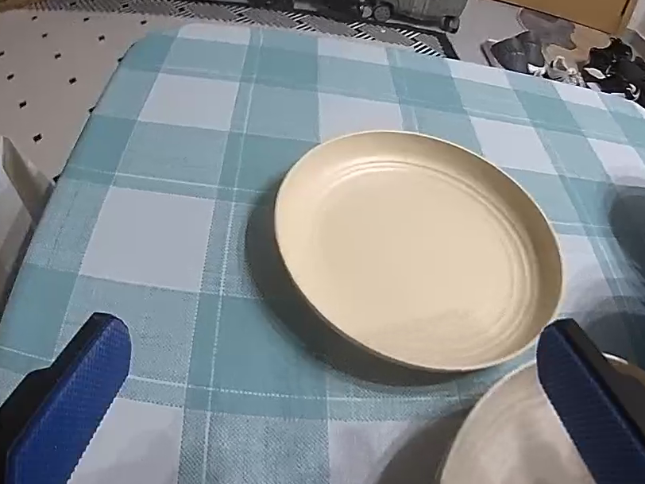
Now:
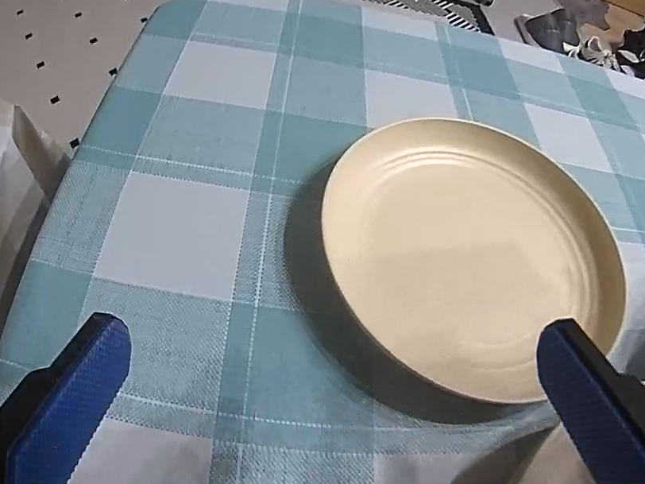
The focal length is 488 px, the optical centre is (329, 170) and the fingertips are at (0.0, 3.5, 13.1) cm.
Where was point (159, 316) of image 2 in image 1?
[137, 306]
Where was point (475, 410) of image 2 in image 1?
[421, 376]
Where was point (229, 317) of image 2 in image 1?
[197, 305]
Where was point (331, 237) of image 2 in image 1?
[284, 236]
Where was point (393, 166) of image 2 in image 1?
[341, 174]
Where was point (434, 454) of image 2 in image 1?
[383, 420]
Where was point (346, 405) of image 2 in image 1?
[301, 378]
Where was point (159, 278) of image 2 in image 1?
[137, 274]
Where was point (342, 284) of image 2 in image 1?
[296, 276]
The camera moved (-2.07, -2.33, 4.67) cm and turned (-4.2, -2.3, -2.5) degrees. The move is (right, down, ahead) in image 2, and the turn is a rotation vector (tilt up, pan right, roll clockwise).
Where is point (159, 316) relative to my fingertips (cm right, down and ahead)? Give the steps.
In image 1: (137, 306)
Lens distortion: noticeable, but triangulation still works here
Without the rotation = (137, 306) rotated by (4.2, 2.3, 2.5) degrees = (157, 259)
Disparity in y = 259 − 316 = -57 px
Pixels from centre = 259 − 170 = 89 px
Depth = (focal length × move down − pixels from centre × move ahead) / disparity = (488 × (-2.33) − 89 × 4.67) / (-57) = (-1137.04 − 415.63) / (-57) = -1552.67 / (-57) = 27.2 cm
Right of the camera ≈ -10.2 cm
Down from the camera ≈ 8.8 cm
From the fingertips = (right, down, depth) − fingertips = (-10.2, 8.8, 27.2) − (0.0, 3.5, 13.1) = (-10.2, 5.3, 14.1) cm
Between the fingers? no
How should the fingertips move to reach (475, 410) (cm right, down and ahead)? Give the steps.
In image 1: (421, 376)
Lens distortion: too large to triangulate
Depth by eye ≈ 25.7 cm
Right of the camera ≈ 8.7 cm
Down from the camera ≈ 14.3 cm
From the fingertips = (right, down, depth) − fingertips = (8.7, 14.3, 25.7) − (0.0, 3.5, 13.1) = (8.7, 10.8, 12.6) cm
Between the fingers? no
